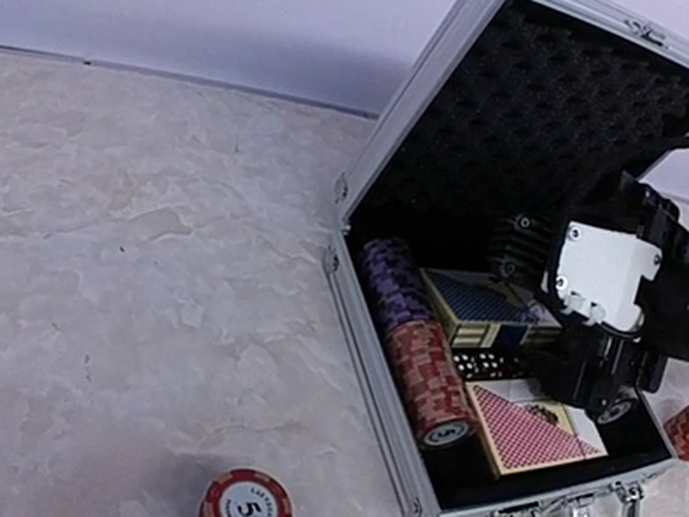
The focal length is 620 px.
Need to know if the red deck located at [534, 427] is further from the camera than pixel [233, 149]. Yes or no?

No

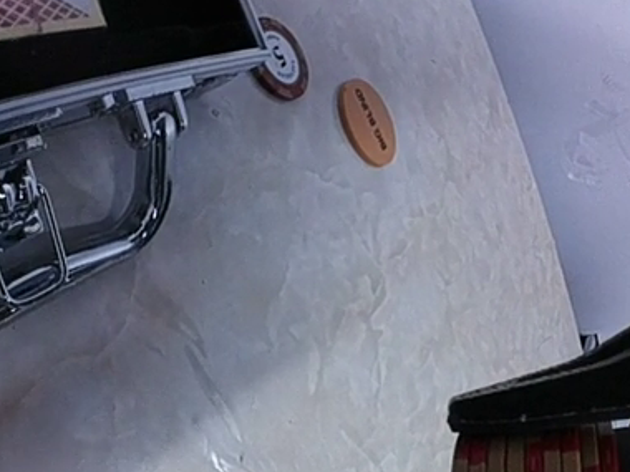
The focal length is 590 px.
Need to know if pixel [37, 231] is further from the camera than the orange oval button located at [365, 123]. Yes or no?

No

